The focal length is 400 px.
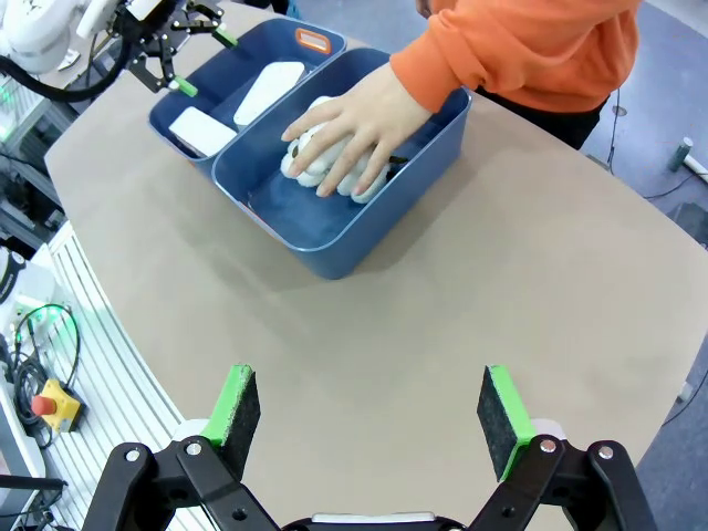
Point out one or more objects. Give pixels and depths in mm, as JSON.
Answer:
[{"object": "basket", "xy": [246, 69], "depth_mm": 603}]

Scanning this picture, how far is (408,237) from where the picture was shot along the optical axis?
46.8 cm

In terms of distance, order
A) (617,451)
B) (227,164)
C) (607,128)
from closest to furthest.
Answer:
(617,451) → (227,164) → (607,128)

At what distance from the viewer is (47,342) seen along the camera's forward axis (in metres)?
0.69

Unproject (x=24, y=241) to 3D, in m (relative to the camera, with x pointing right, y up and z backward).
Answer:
(-1.817, 0.172, -1.662)

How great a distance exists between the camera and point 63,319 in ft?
2.32

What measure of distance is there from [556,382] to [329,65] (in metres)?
0.47

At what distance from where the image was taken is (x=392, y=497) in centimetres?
35.9

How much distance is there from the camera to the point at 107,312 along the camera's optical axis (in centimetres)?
68.8

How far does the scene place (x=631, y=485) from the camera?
0.227ft

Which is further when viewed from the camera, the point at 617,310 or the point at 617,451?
the point at 617,310

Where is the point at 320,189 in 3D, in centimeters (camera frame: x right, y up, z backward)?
(-3.7, 8.8, -41.8)

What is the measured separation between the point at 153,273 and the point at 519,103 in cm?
63.3

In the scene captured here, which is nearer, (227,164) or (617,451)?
(617,451)

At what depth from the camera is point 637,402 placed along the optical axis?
34.3 centimetres

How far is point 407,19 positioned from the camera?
2035 millimetres

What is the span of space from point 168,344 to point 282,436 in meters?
0.19

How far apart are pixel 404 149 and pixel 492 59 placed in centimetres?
19.7
